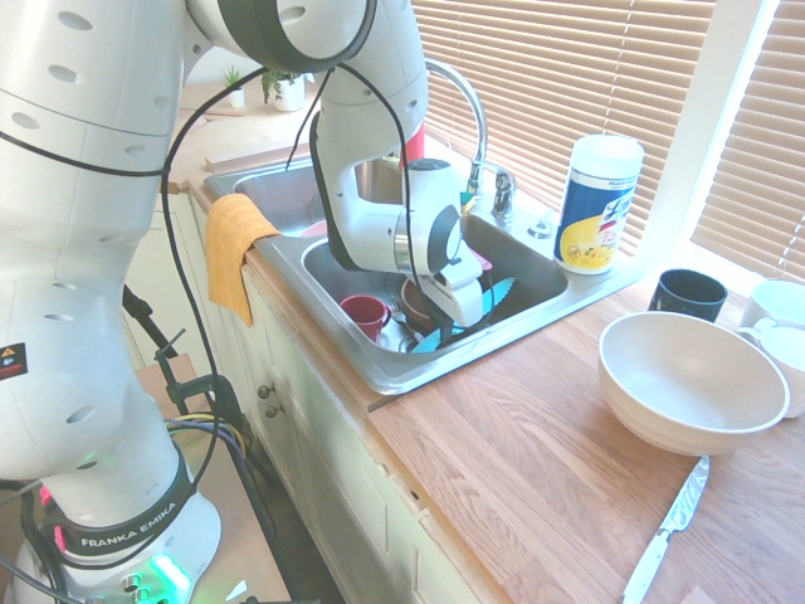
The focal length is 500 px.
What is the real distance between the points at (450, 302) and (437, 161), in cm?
22.4
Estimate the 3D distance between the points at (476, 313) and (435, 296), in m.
0.09
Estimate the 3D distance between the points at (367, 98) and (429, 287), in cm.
41.6
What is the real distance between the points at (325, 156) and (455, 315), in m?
0.34
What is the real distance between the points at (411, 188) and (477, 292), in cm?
19.6
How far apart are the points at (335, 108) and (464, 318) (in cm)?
39.8
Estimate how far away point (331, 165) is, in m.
0.62
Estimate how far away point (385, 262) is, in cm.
68.5
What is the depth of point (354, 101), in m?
0.48
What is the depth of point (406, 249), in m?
0.65
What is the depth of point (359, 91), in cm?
47.4
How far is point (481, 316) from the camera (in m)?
0.80
